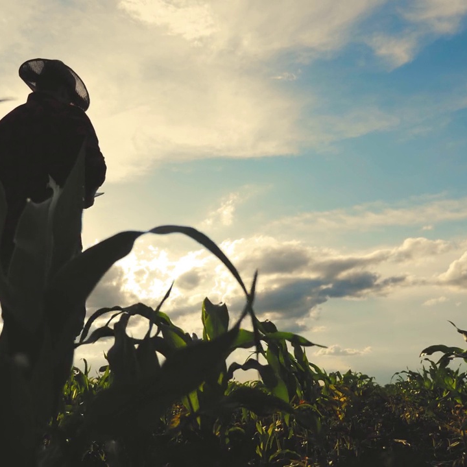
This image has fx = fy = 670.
The real-world width of the silhouetted corn leaf at [111, 253] is close to 0.05 m.
The estimate for the length of the wide-brimmed straw hat is 0.36 m.
